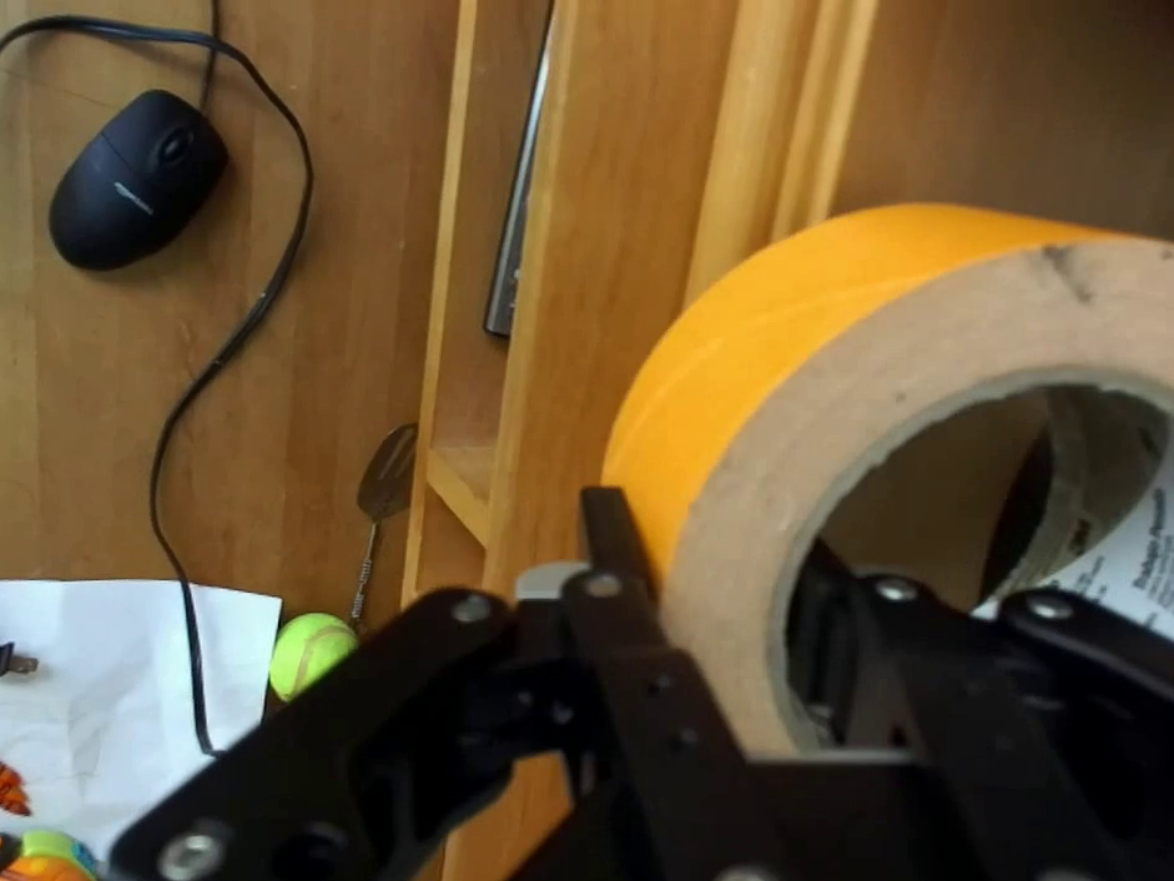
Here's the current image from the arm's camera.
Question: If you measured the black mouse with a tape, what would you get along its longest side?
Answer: 11 centimetres

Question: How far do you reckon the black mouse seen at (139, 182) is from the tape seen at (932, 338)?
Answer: 45 centimetres

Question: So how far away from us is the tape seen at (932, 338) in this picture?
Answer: 12 centimetres

